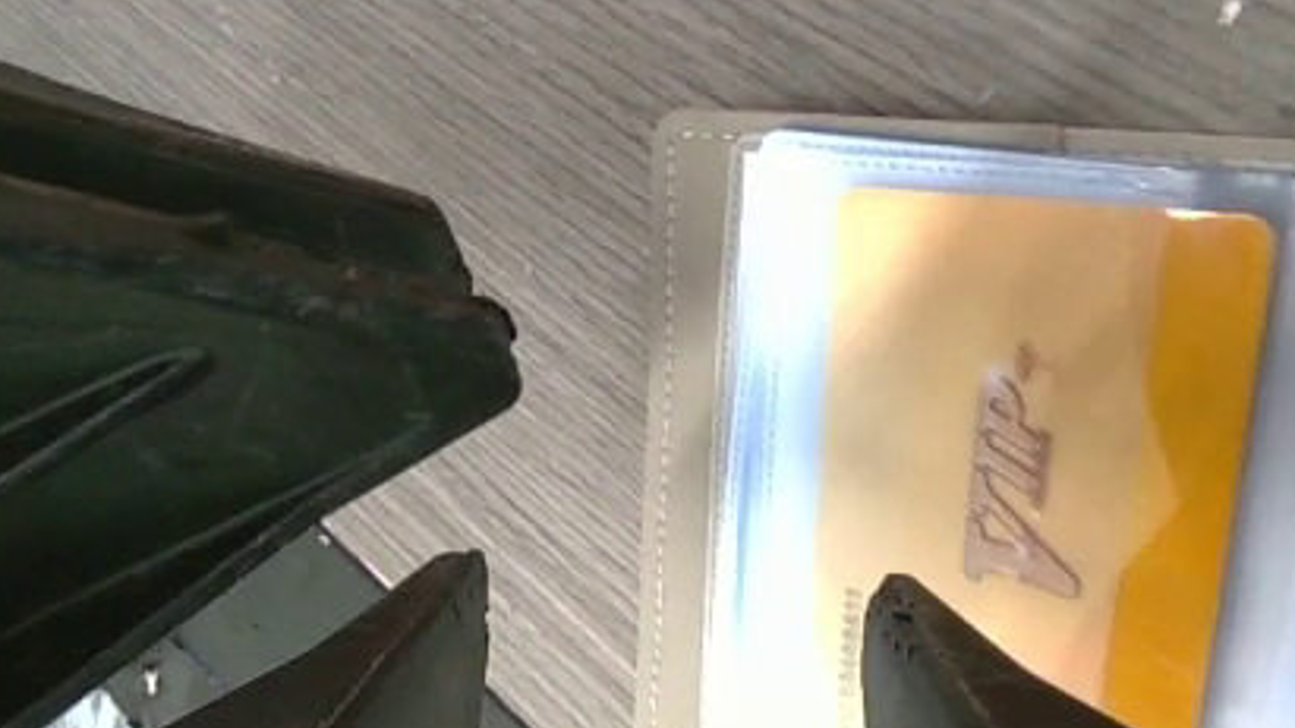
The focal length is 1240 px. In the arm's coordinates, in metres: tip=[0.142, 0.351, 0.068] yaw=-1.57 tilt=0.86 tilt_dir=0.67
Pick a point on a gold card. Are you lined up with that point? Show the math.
Gold card: at (1041, 360)
Spot straight below the gripper: (824, 521)
Error right in the image ≈ 0.030 m
Error up in the image ≈ 0.027 m
Image right, in the arm's axes = (cos(yaw), sin(yaw)) = (cos(-1.57), sin(-1.57)) = (0.001, -1.000)
Image up, in the arm's axes = (-sin(yaw), cos(yaw)) = (1.000, 0.001)
Move = error right · image right + error up · image up = 0.030 · (0.001, -1.000) + 0.027 · (1.000, 0.001) = (0.027, -0.030) m
Target = tip + move = (0.142, 0.351) + (0.027, -0.030) = (0.169, 0.321) m
Distance to move = √(0.027² + (-0.030)²) = 0.040 m
Lined up (within 0.02 m)? 0.040 ≥ 0.02, so no
